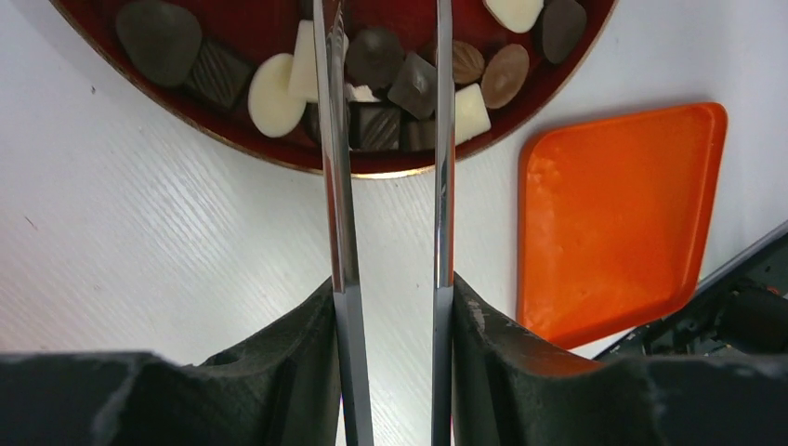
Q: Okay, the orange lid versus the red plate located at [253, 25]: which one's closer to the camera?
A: the red plate
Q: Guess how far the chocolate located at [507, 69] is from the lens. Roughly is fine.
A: 9 in
